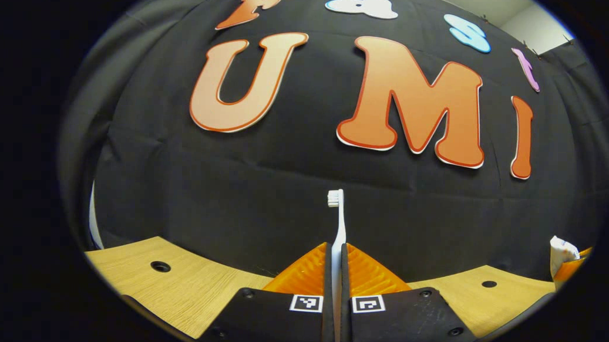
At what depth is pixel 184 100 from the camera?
1.329ft

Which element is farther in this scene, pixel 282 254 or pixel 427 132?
pixel 282 254

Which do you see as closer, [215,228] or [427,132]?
[427,132]

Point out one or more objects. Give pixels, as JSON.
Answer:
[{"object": "white toothbrush", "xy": [341, 233]}]

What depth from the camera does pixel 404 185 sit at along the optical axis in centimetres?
35.0

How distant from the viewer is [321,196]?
14.65 inches

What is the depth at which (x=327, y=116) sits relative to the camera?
1.185 ft

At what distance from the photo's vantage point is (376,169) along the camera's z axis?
0.35 metres

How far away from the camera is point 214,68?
39.7 cm

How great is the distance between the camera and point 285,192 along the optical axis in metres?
0.38

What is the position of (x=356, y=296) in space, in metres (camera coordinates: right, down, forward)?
(0.020, 0.065, 0.064)

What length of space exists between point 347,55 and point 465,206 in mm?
519

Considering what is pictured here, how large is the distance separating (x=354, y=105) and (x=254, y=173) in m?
0.26

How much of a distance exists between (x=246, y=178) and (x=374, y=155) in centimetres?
27.0

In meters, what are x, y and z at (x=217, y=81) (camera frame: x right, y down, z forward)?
(-0.234, -0.251, 0.396)

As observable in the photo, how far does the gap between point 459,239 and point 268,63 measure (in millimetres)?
710

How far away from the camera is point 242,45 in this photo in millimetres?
392
